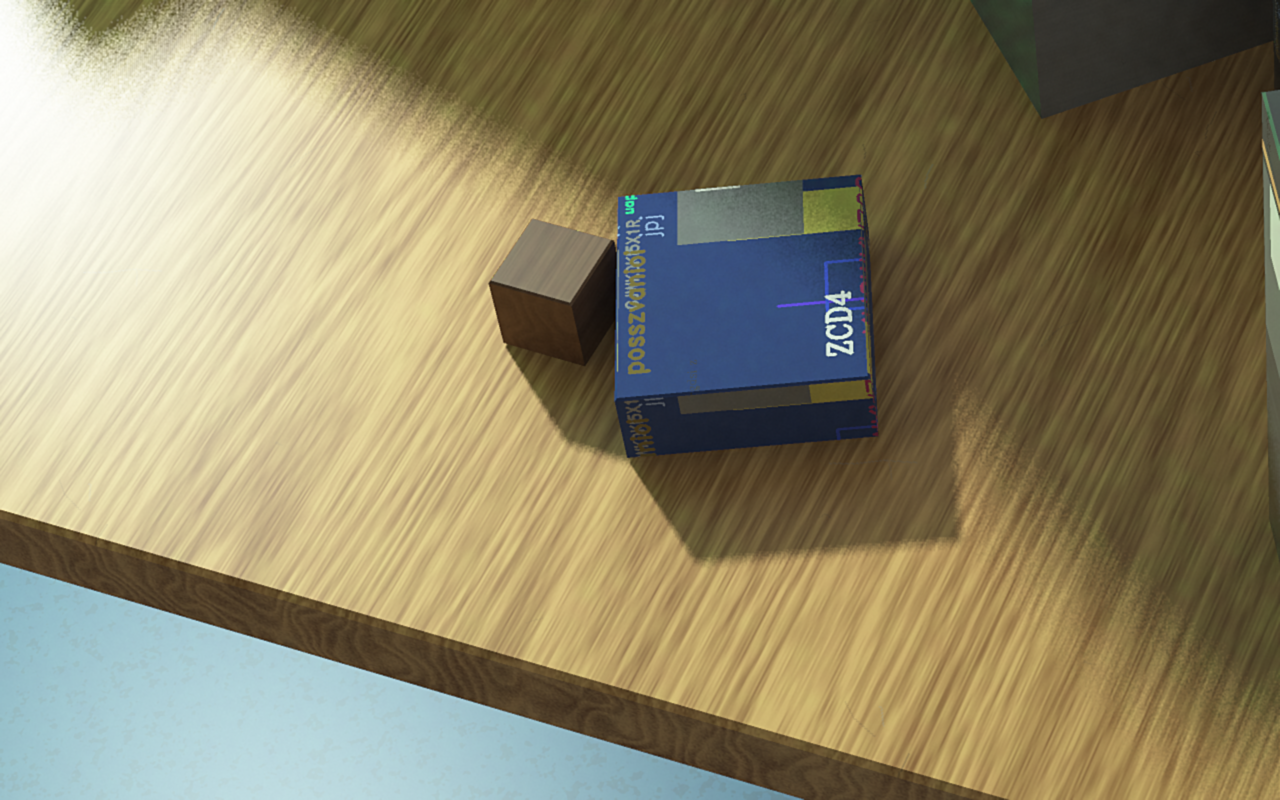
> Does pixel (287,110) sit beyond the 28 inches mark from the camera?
yes
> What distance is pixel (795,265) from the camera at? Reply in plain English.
Pixel (795,265) is at a depth of 44.3 inches.
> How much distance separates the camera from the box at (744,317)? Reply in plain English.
The range from the camera to the box at (744,317) is 43.8 inches.
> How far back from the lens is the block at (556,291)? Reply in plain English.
From where the picture was taken, the block at (556,291) is about 44.4 inches away.
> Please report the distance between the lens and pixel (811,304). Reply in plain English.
The estimated depth of pixel (811,304) from the camera is 43.8 inches.
